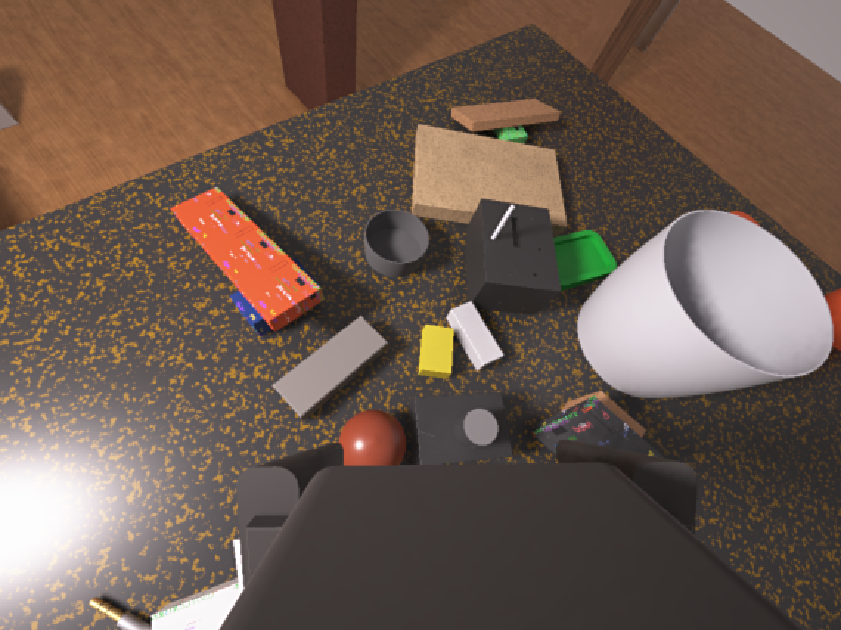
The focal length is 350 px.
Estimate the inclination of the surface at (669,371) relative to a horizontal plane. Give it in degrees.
88

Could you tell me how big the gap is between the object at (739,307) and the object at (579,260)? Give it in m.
0.014

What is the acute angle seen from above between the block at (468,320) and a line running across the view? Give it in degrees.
62

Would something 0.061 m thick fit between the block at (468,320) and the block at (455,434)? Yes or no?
No.

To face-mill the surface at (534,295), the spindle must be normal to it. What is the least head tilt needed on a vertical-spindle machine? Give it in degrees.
89

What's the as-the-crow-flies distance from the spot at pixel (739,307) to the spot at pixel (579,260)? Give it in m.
0.197

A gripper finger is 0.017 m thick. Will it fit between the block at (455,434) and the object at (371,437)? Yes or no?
No.

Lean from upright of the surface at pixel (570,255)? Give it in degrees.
90

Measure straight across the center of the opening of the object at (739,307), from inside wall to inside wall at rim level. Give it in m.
0.184

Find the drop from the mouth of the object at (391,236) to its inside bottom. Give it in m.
0.035

